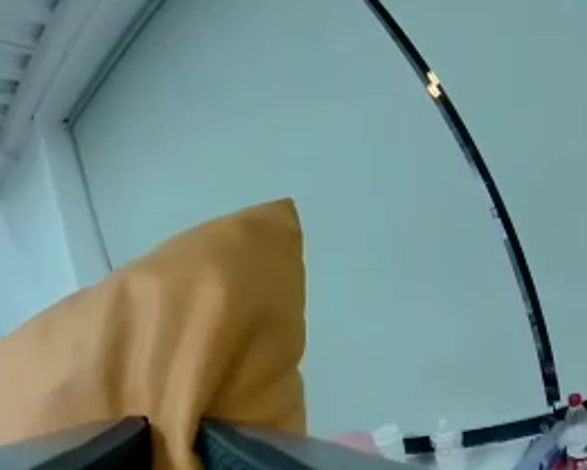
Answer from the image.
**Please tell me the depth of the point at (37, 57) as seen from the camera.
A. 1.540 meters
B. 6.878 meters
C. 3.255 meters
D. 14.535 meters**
A

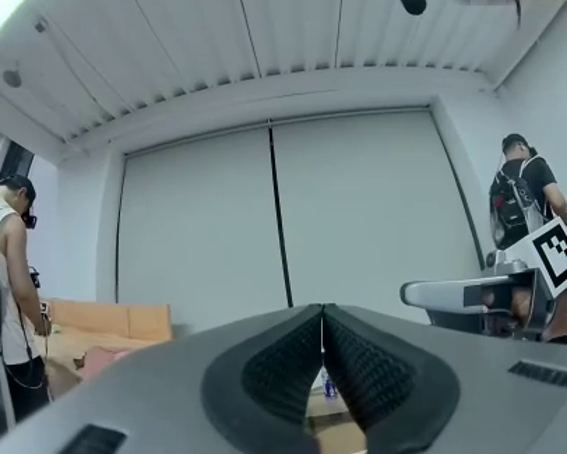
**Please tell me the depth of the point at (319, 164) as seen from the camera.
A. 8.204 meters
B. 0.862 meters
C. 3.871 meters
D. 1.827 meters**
D

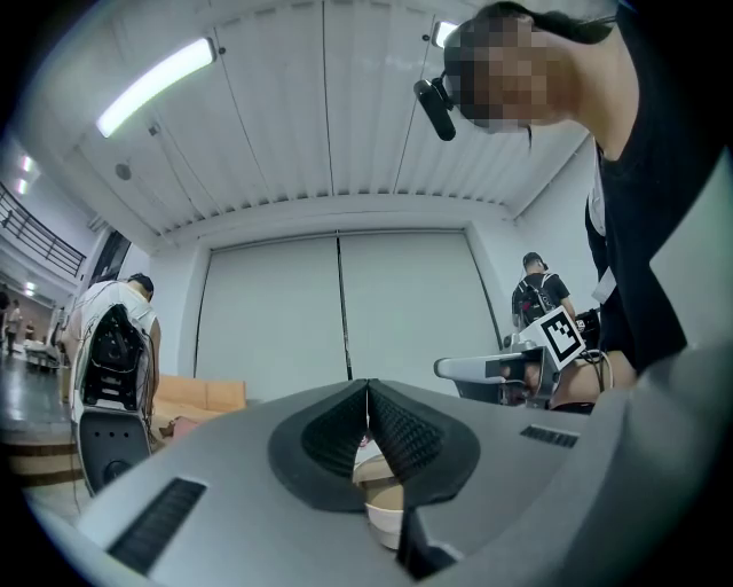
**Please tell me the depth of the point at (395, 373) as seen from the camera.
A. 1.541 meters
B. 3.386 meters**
A

